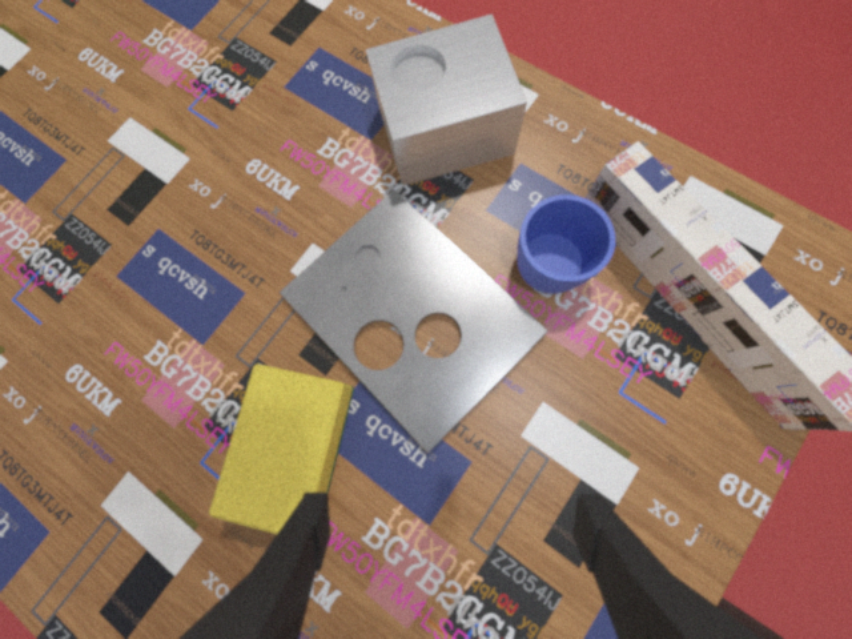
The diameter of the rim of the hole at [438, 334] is 1.5 in.
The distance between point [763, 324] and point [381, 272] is 10.6 in.
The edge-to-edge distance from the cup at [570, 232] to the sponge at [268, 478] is 6.3 in.
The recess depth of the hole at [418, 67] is 0.3 in.
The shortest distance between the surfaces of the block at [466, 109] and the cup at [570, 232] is 2.9 in.
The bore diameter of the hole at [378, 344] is 1.6 in.
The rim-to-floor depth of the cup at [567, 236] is 1.9 in.
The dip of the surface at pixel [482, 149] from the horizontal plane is 90 degrees.
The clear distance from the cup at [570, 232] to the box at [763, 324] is 0.8 in.
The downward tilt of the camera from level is 76 degrees.
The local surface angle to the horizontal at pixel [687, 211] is 0 degrees.
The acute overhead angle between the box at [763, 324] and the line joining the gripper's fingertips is 54 degrees.
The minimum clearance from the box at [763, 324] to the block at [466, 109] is 2.9 in.
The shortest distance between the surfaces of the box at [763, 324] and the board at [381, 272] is 3.7 in.
